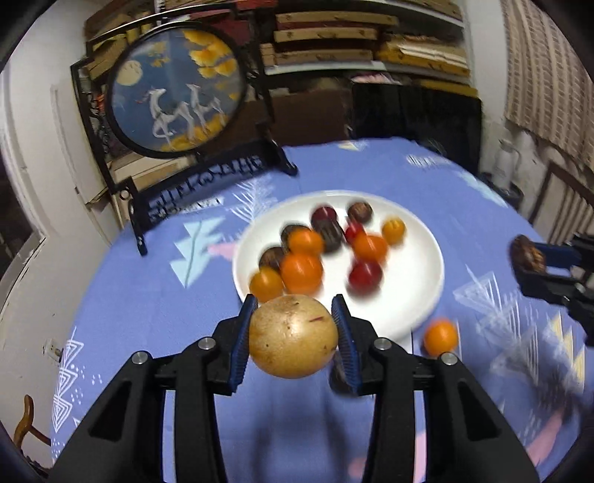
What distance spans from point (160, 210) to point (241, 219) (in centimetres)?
19.8

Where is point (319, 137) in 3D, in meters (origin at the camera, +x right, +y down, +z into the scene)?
(0.142, -0.586, 1.151)

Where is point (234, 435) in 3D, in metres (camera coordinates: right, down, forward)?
(-0.053, 0.172, 0.147)

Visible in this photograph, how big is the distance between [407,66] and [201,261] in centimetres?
146.2

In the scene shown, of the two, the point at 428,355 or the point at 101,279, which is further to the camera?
the point at 101,279

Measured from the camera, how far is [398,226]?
0.275 m

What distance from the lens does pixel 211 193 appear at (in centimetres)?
49.8

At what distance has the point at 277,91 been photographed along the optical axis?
103.4 cm

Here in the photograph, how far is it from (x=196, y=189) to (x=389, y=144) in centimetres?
56.7

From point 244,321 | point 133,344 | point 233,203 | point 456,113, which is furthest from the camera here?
point 456,113

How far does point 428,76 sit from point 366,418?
162.8cm

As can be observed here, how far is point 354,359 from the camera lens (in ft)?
0.239

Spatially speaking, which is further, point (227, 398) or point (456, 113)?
point (456, 113)

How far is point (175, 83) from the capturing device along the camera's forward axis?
32.0cm

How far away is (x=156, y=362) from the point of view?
67mm

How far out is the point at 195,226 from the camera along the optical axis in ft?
1.343

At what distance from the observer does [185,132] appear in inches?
15.26

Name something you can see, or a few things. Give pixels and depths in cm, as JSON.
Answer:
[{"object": "white plate", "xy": [412, 297], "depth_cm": 22.5}, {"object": "blue patterned tablecloth", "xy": [156, 297], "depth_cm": 28.6}, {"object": "round painted screen", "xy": [178, 87], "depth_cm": 32.9}]
